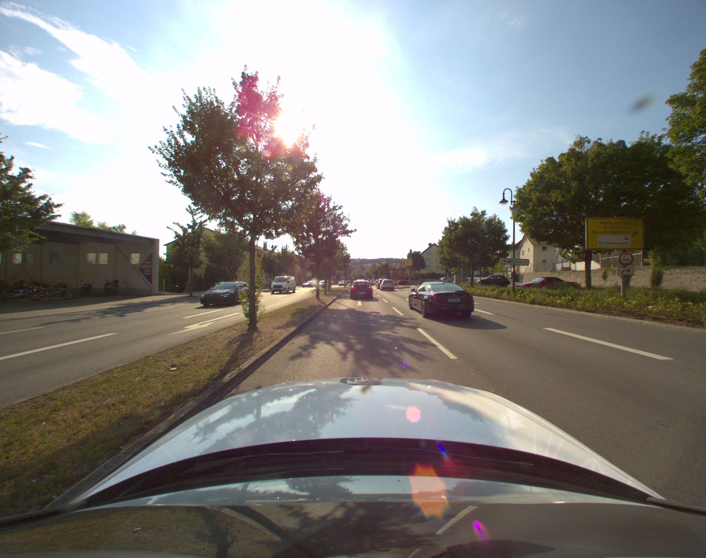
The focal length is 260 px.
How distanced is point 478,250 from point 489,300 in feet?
24.6

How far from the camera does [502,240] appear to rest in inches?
927

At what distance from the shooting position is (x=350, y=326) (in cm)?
861

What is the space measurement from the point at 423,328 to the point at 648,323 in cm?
685

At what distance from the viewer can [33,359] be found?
5330 mm

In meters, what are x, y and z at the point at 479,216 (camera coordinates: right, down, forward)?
(11.08, -5.50, 24.12)

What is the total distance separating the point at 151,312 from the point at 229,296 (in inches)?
156

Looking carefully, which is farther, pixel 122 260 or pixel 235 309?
pixel 122 260

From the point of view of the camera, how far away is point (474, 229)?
2354cm

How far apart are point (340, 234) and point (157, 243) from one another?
61.9ft

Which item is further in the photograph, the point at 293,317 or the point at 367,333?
the point at 293,317

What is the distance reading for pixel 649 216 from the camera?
1135cm

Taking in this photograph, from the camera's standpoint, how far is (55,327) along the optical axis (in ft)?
29.8

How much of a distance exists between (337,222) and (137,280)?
20837 mm

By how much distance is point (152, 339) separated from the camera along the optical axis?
6916 mm

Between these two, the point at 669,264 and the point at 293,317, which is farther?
the point at 669,264

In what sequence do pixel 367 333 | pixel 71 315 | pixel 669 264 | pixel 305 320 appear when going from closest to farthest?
1. pixel 367 333
2. pixel 305 320
3. pixel 71 315
4. pixel 669 264

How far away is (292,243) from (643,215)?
710 inches

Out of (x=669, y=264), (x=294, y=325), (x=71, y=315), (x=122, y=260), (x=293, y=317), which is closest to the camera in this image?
(x=294, y=325)

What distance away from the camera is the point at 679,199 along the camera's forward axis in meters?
10.9

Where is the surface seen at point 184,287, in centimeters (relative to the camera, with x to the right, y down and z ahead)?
(-2356, 134, 3584)

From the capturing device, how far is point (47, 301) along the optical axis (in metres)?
18.5

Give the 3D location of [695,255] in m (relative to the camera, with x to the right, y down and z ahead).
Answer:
(23.97, -1.53, 18.76)
